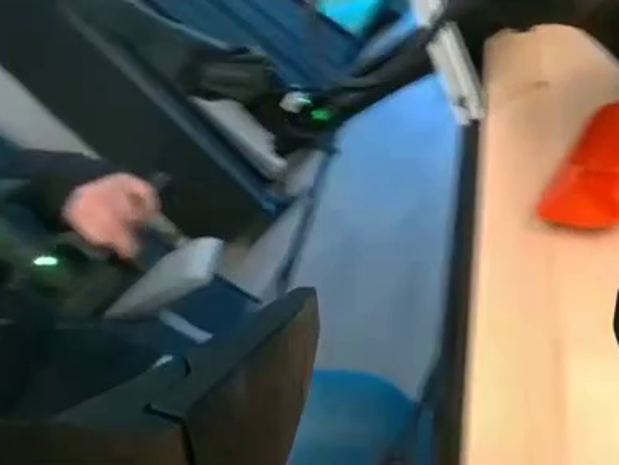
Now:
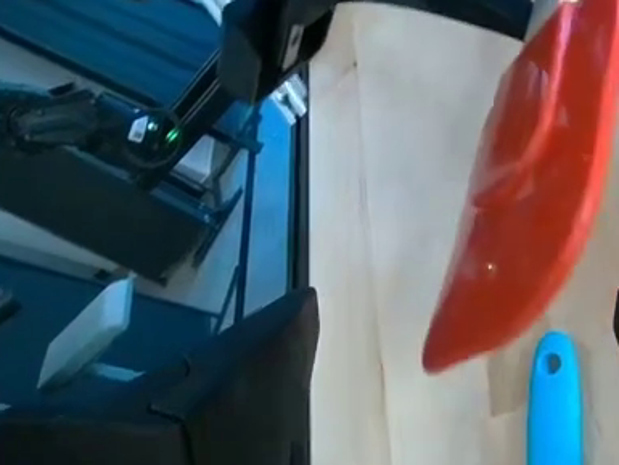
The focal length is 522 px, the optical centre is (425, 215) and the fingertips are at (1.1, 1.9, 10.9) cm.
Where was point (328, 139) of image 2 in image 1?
[506, 143]
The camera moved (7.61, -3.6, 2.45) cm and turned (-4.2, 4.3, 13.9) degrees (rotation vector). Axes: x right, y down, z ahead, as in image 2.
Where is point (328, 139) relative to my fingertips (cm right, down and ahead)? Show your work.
Match in image 1: (506, 143)
Lens distortion: small
Corrected for the turn = (506, 143) rotated by (4.2, -4.3, -13.9) degrees = (443, 92)
Parallax in x = 443 − 328 = 115 px
Pixels from centre = 443 − 425 = 18 px
Depth = (focal length × move right − pixels from centre × move ahead) / parallax = (522 × 7.61 − 18 × 2.45) / 115 = (3972.42 − 44.1) / 115 = 3928.32 / 115 = 34.2 cm
Right of the camera = (x − centre x) × depth / focal length = (328 − 425) × 34.2 / 522 = -6.4 cm
Down from the camera = (y − centre y) × depth / focal length = (139 − 215) × 34.2 / 522 = -5.0 cm
Offset = (right, down, depth) − fingertips = (-6.4, -5.0, 34.2) − (1.1, 1.9, 10.9) = (-7.5, -6.9, 23.3) cm
Between the fingers? no
